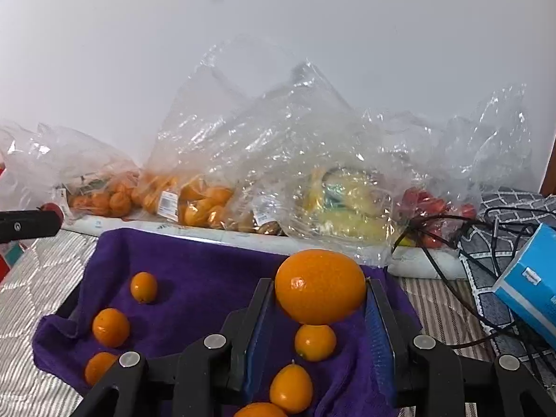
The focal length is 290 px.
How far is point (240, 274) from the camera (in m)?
0.297
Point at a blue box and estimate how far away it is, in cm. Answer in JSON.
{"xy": [550, 284], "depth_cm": 18.9}
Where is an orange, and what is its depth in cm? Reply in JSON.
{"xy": [320, 287], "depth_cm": 10.3}
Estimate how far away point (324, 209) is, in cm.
33.0
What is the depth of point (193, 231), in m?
0.326
